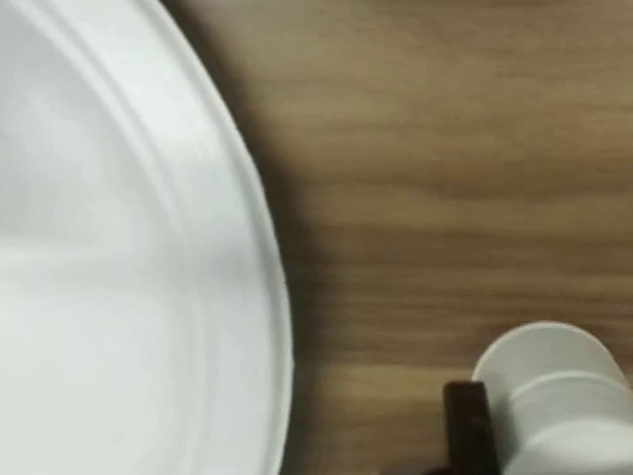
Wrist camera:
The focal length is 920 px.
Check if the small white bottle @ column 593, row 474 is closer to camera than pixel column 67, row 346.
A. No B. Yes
B. Yes
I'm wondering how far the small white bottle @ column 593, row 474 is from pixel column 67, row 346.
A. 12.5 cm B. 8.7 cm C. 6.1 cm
A. 12.5 cm
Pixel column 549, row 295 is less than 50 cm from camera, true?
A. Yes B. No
A. Yes
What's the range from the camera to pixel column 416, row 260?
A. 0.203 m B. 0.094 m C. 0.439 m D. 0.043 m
A. 0.203 m
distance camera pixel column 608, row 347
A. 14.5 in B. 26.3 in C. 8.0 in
C. 8.0 in
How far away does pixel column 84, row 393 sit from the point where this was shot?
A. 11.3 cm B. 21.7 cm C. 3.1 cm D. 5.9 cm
B. 21.7 cm
